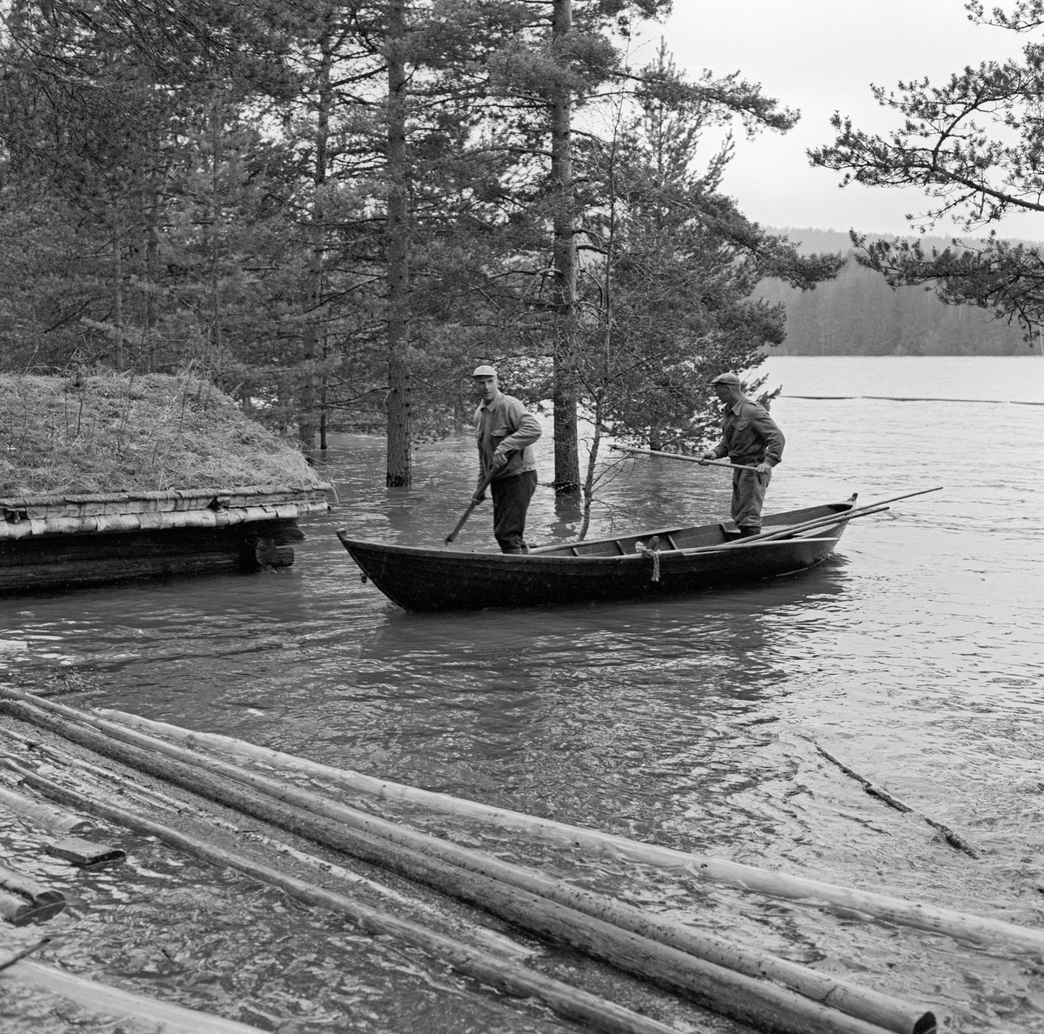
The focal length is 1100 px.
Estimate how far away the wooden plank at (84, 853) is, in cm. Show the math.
Edge pixels: (47, 842), (116, 860)
True span ~ 30.7 cm
Apparent span = sqrt((116 - 47)**2 + (860 - 842)**2) = 71 px
Distance = focal length * true span / apparent span = 1100 * 30.7 / 71 = 475.6 cm
